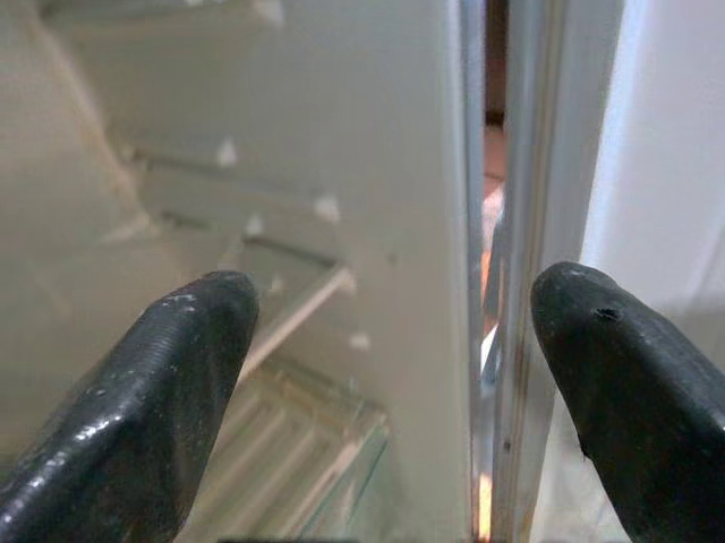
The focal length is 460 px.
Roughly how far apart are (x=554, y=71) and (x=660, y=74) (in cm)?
3.7

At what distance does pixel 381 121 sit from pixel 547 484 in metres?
0.316

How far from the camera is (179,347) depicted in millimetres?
66

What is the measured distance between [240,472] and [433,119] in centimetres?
33.0

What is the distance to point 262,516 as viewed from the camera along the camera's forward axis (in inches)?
14.42

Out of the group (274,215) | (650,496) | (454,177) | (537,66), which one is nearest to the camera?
(650,496)

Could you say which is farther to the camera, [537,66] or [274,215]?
[274,215]

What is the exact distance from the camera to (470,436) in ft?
1.271

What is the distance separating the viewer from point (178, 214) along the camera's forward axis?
0.413 m

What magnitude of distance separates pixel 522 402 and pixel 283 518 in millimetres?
207

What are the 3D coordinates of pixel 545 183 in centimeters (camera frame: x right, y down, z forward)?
(8.1, -3.9, 21.1)

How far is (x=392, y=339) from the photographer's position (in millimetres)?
353

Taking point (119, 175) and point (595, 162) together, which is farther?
point (119, 175)

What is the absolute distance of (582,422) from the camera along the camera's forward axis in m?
0.082

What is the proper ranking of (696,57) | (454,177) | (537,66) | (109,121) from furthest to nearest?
(109,121) → (454,177) → (537,66) → (696,57)

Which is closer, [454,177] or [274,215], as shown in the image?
[454,177]

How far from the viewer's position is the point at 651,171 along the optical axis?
0.565 feet

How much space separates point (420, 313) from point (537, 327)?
0.220 m

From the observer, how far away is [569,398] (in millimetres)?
86

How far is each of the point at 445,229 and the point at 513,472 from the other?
25.0 centimetres

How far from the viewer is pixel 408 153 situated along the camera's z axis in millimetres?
236

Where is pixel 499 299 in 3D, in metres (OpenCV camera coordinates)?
(0.079, 0.017, 0.275)

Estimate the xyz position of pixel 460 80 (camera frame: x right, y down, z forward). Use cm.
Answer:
(4.1, -8.2, 20.1)
